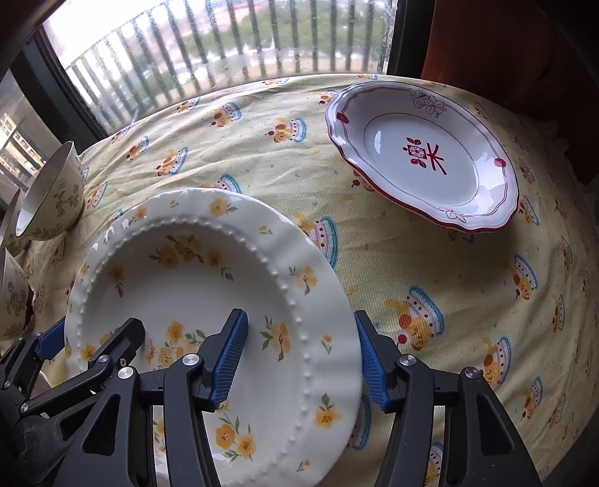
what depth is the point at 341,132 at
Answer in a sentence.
The point at 341,132 is at a depth of 143 millimetres.
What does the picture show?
A black gripper with blue pads is at a white floral plate on a patterned yellowish cloth, with a red-rimmed dish and some bowls nearby.
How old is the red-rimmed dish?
Can't tell from the photo.
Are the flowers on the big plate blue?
No, the flowers on the big plate are yellow-orange.
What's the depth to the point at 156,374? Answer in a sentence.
Measured from the camera, the point at 156,374 is 68 millimetres away.
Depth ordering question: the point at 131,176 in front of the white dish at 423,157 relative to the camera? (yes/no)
no
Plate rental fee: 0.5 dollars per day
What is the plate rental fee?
The plate rental fee is 0.5 dollars per day.
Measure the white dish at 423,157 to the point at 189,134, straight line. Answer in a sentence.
Going straight from the white dish at 423,157 to the point at 189,134 covers 229 millimetres.
